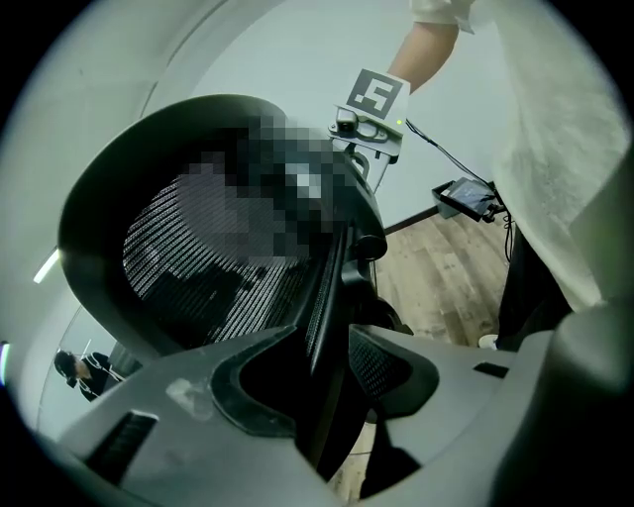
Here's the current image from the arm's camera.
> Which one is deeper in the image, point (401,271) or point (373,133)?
Point (401,271)
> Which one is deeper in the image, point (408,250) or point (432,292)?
Point (408,250)
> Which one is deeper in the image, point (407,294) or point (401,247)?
Point (401,247)
